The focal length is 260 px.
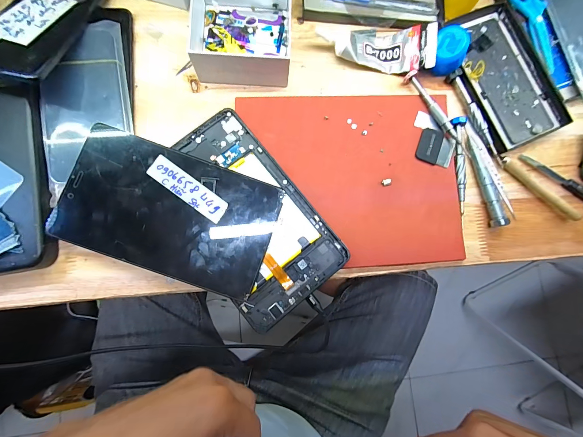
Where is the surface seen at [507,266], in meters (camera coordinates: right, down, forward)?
(0.827, 0.182, 1.010)

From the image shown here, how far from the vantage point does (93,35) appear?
0.275 m

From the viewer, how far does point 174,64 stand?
30.1 centimetres

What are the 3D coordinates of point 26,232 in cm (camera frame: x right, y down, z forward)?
(-25.0, 1.3, 24.9)

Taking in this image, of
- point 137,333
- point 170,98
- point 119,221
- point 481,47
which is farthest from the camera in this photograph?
point 137,333

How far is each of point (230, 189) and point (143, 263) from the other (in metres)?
0.112

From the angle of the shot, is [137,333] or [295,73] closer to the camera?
[295,73]

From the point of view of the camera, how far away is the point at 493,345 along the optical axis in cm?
90.7

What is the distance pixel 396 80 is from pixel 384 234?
0.616ft

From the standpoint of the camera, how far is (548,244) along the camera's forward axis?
311 mm

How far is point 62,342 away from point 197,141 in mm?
796

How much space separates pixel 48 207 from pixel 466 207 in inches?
17.83

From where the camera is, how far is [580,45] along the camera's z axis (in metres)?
0.319

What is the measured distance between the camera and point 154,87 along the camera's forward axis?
0.295 meters

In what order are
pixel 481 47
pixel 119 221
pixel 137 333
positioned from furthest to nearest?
pixel 137 333
pixel 481 47
pixel 119 221

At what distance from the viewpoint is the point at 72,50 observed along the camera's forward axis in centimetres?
26.2

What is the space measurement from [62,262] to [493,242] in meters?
0.469

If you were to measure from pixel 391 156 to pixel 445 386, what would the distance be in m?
1.028

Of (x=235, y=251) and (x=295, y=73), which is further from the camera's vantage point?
(x=295, y=73)

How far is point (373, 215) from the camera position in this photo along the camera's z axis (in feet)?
0.943

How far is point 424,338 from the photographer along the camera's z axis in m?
1.009

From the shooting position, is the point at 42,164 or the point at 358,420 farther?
the point at 358,420

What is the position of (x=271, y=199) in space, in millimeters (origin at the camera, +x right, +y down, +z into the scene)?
(-21, -20, 272)
